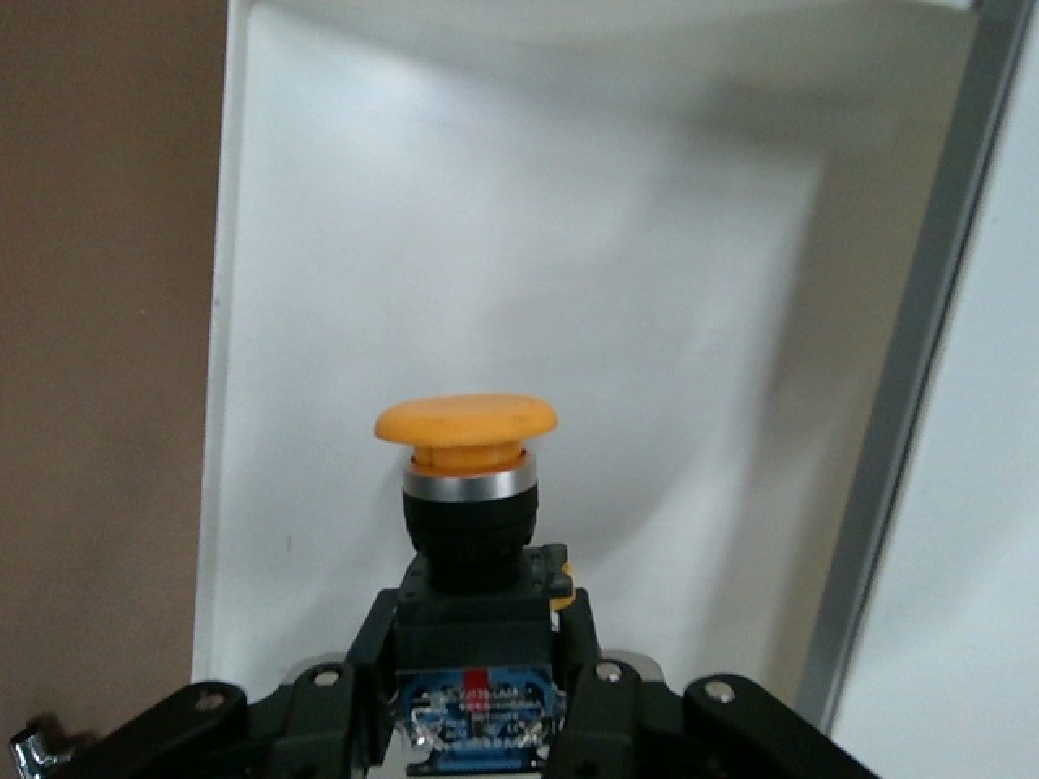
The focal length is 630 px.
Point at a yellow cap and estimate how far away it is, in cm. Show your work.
Location: (460, 434)
Opposite edges: (382, 439), (552, 428)
Size in pixels = √((552 − 382)² + (439 − 428)²) = 170 px
True size ≈ 3.7 cm
Depth = focal length × true size ÷ size in pixels = 630 × 3.7 ÷ 170 = 13.7 cm
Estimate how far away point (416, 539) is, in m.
0.137
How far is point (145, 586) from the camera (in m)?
0.417
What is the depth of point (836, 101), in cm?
15.2
